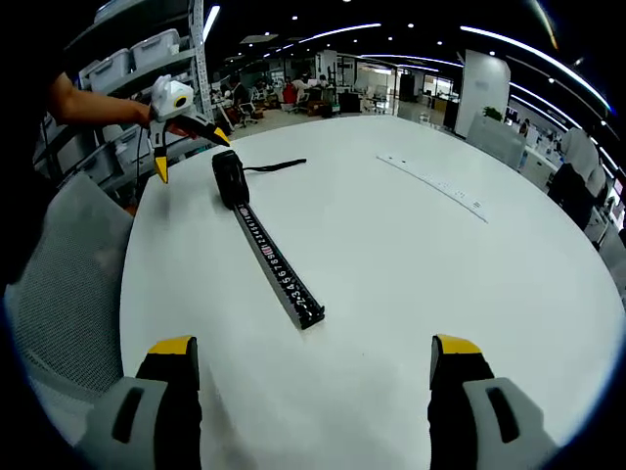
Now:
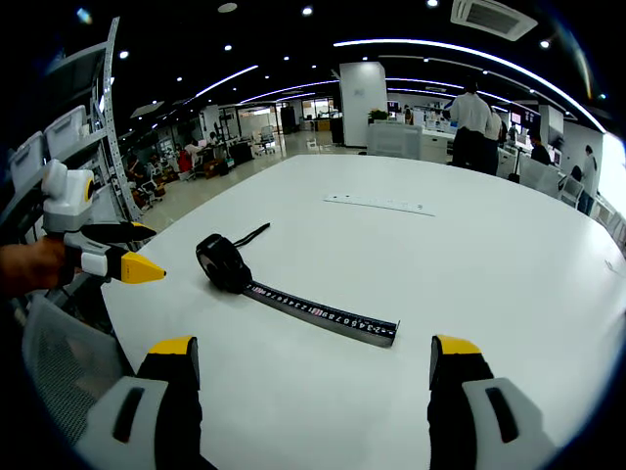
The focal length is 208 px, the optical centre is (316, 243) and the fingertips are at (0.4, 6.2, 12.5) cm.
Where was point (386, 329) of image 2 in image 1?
[308, 307]
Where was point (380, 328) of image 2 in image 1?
[304, 301]
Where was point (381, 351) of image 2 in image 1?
[293, 328]
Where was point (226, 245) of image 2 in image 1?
[231, 160]
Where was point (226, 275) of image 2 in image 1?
[225, 188]
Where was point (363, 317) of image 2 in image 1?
[298, 279]
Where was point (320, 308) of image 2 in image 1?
[272, 249]
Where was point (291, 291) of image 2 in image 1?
[269, 225]
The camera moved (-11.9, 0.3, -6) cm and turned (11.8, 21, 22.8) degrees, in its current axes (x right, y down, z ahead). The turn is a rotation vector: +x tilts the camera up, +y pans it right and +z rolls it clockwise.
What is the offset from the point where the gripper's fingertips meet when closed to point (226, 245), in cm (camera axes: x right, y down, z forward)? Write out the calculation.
Same point in image 1: (231, 160)
Lens distortion: too large to triangulate
Estimated depth: about 28.8 cm
Right of the camera: about -13.4 cm
Down from the camera: about 0.2 cm
Offset = (right, down, depth) - fingertips = (-13.4, 0.2, 28.8) - (0.4, 6.2, 12.5) = (-13.8, -6.0, 16.3) cm
Between the fingers? no
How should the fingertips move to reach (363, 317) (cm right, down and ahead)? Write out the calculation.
Same point in image 1: (298, 279)
Lens distortion: small
Without the rotation = (298, 279) rotated by (-11.8, -21, -22.8) degrees = (241, 352)
Disparity in x = 241 - 363 = -122 px
Pixels from centre = 241 - 316 = -75 px
Depth = (focal length * move right - pixels from centre * move ahead) / disparity = (208 * (-11.9) - (-75) * (-6)) / (-122) = (-2475.2 - 450) / (-122) = -2925.2 / (-122) = 24.0 cm
Right of the camera: about 5.7 cm
Down from the camera: about 9.1 cm
Offset = (right, down, depth) - fingertips = (5.7, 9.1, 24.0) - (0.4, 6.2, 12.5) = (5.3, 2.9, 11.5) cm
Between the fingers? no
